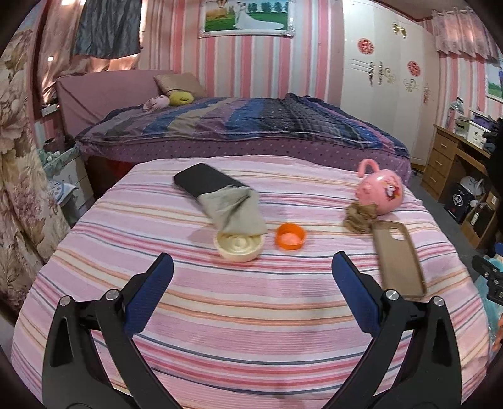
### Would turning the camera left swing it away from or toward the pink cartoon mug?
Away from.

### If something struck the pink cartoon mug on its left as seen in the photo, would the pink cartoon mug move toward the edge or the middle of the frame?
The edge.

